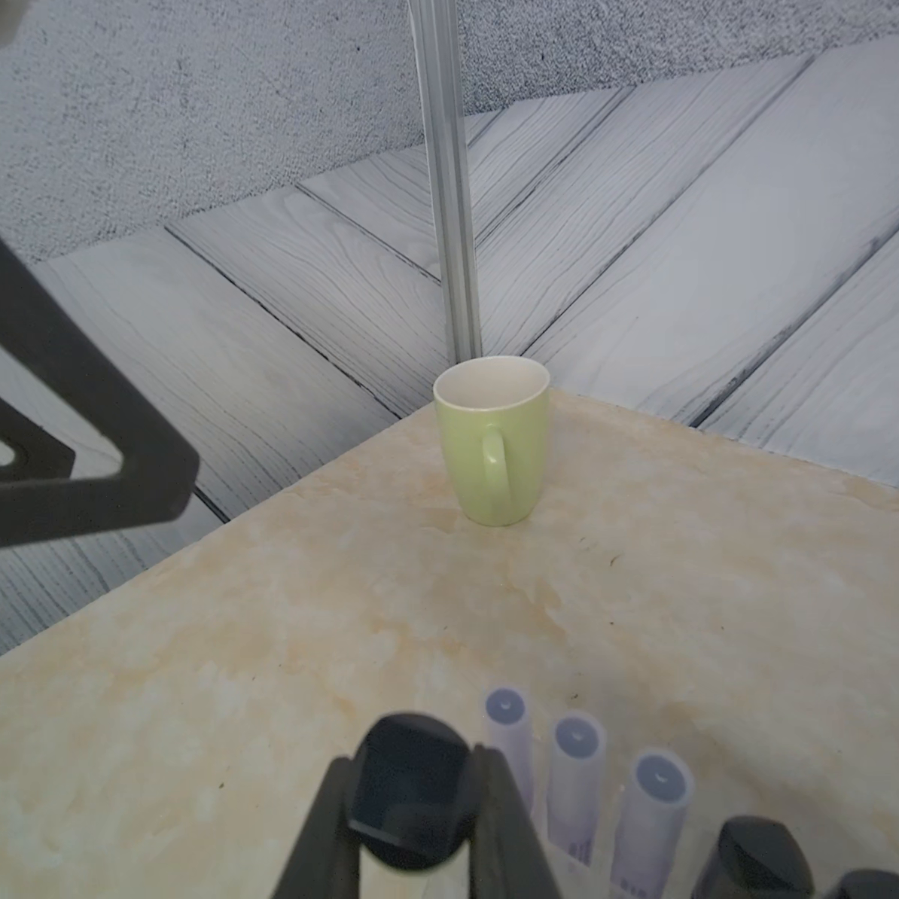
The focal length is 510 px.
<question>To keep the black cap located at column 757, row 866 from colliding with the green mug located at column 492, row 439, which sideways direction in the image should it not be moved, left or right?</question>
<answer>left</answer>
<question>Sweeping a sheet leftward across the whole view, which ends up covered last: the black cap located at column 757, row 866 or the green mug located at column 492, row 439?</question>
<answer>the green mug</answer>
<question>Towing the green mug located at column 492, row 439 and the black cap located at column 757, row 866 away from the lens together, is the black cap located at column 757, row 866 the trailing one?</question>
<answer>yes</answer>
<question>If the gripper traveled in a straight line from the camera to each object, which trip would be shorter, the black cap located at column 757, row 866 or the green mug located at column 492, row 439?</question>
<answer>the black cap</answer>
